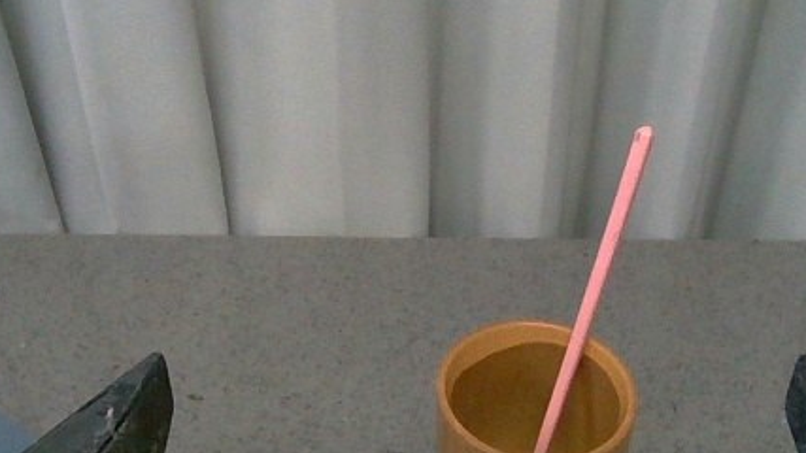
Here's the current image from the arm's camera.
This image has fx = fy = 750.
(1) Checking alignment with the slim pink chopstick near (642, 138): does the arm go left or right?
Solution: right
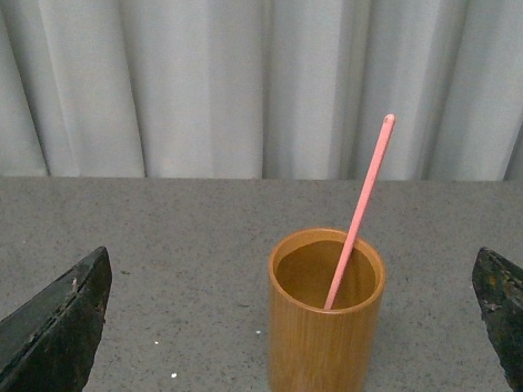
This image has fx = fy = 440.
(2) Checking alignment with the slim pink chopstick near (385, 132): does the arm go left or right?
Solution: right
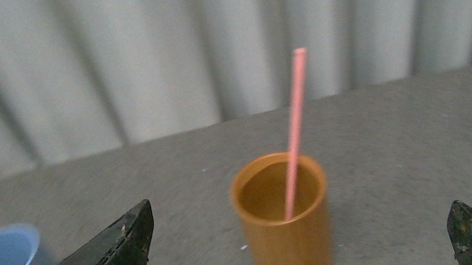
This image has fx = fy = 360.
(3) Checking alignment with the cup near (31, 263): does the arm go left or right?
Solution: left
